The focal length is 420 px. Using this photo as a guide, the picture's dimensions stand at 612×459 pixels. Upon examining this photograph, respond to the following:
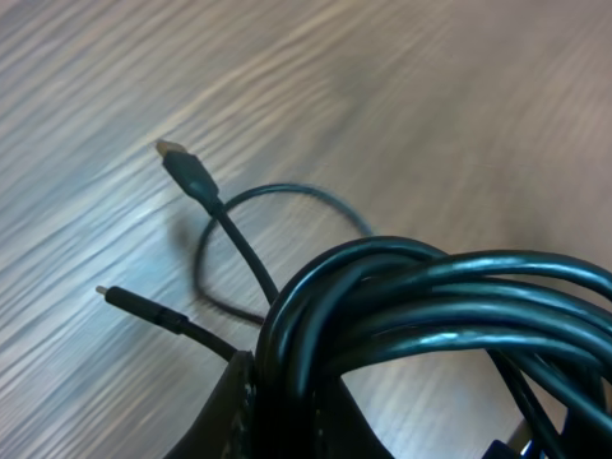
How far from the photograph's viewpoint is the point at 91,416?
0.21 metres

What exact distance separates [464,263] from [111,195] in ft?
0.69

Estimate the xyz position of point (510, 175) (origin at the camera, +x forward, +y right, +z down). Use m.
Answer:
(0.335, 0.163, -0.043)

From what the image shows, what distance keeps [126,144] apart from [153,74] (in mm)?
51

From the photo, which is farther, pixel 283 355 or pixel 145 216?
pixel 145 216

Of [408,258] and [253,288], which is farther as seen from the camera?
[253,288]

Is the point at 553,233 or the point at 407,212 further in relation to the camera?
the point at 553,233

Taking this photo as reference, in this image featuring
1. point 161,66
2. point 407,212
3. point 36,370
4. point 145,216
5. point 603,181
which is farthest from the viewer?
point 603,181

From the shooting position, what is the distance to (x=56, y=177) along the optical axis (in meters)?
0.23

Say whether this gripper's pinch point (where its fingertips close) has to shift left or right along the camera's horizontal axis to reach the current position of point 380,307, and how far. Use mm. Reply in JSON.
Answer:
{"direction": "right", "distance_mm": 20}

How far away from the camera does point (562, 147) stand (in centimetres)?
36.1

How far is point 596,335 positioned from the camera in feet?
0.27

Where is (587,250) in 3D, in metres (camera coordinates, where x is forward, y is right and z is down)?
(0.342, 0.228, 0.017)

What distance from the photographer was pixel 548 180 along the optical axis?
347 mm

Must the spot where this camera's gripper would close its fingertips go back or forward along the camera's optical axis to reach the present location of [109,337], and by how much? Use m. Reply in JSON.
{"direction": "forward", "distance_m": 0.122}

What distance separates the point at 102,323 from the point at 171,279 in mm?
42

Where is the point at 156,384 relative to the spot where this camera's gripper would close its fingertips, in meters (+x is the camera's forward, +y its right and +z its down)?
(0.124, -0.076, 0.050)

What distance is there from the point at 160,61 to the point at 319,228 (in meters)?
0.15

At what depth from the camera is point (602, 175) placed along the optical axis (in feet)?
1.21

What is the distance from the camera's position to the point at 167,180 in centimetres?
24.7

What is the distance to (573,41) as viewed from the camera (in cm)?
40.0

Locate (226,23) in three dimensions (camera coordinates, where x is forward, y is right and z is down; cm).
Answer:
(28.5, -5.6, -14.3)

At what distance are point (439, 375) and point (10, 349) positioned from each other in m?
0.25

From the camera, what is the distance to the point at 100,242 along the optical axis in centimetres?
22.7

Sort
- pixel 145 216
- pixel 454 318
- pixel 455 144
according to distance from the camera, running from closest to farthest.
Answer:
pixel 454 318, pixel 145 216, pixel 455 144

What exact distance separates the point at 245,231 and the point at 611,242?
1.013 ft

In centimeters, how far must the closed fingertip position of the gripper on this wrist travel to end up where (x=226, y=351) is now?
15.0
